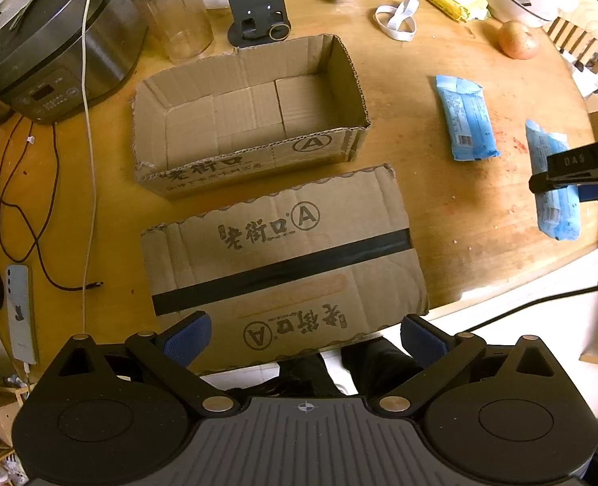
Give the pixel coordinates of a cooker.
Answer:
(54, 56)

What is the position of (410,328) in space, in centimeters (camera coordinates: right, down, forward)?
(5.0, 3.8, 12.4)

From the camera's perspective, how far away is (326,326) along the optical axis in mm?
231

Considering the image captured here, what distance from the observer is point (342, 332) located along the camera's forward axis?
0.755 ft

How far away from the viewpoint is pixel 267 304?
9.15 inches

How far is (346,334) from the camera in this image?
230mm

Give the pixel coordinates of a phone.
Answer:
(20, 309)

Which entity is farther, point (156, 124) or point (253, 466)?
point (156, 124)

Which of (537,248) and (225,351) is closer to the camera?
(225,351)

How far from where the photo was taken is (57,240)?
1.081 ft

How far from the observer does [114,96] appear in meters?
0.352

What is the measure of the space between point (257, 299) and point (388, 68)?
13.67 inches

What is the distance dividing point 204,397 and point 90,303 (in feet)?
1.194

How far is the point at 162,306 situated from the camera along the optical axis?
0.761 feet

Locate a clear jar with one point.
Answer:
[174, 19]

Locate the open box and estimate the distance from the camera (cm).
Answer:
[251,111], 33.9 cm

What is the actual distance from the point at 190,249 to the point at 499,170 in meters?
0.391

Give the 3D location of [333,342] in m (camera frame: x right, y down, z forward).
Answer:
(0.027, 0.080, 0.229)

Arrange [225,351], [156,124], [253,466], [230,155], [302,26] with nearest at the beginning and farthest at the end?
1. [253,466]
2. [225,351]
3. [230,155]
4. [156,124]
5. [302,26]

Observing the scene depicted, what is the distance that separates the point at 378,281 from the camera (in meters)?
0.234

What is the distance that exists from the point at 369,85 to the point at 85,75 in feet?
1.233
